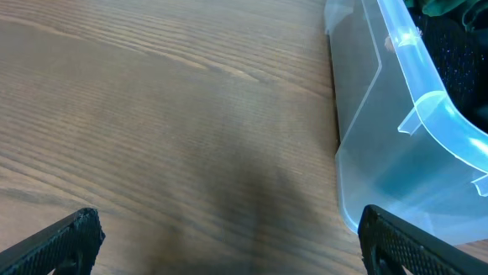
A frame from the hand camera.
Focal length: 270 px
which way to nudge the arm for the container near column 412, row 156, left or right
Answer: Right
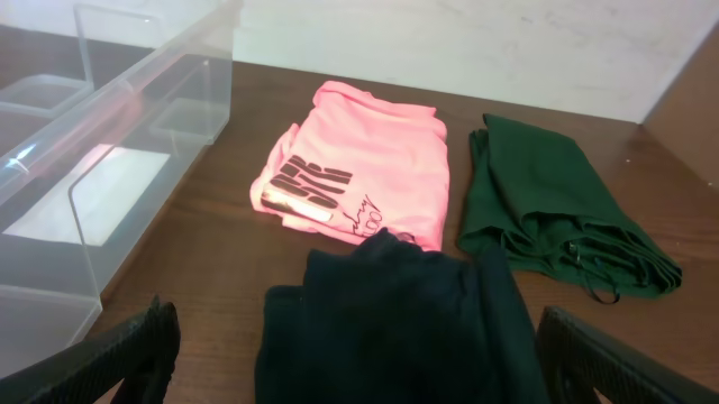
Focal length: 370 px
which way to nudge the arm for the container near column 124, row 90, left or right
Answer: Left
